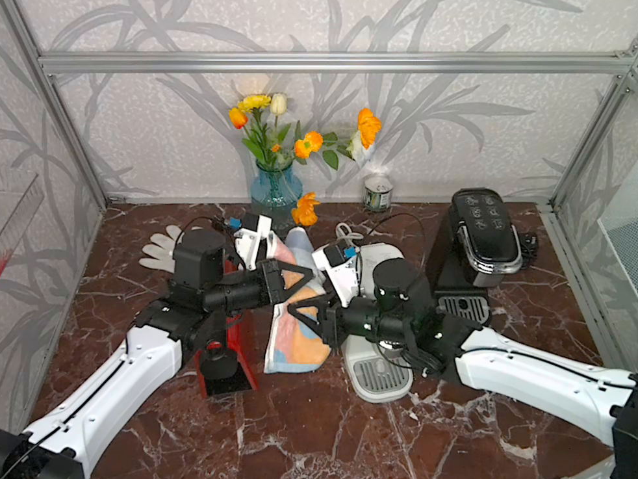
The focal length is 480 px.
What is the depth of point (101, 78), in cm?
100.7
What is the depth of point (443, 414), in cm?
88.7
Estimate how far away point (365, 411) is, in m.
0.892
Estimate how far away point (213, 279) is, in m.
0.640
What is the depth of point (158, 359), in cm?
54.4
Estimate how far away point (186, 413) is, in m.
0.888
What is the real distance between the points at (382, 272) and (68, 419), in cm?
39.1
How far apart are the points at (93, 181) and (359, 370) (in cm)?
80.2
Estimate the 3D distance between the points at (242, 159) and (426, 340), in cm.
72.6
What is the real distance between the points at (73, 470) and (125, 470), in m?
0.481
